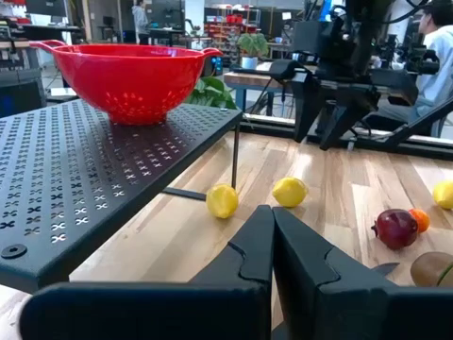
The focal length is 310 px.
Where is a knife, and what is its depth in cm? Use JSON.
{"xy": [387, 267], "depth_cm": 34.2}
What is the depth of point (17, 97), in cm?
236.7
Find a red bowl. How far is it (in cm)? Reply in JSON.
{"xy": [133, 79], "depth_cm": 27.0}
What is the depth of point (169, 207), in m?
0.437
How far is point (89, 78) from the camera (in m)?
0.265
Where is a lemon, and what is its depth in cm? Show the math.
Location: (291, 190)
Edge pixels: (278, 180), (300, 202)
Span in pixels = √((300 − 278)² + (202 − 180)²) = 31 px
True span ≈ 4.6 cm
Distance from the camera = focal length × true span / span in pixels = 310 × 4.6 / 31 = 46.0 cm
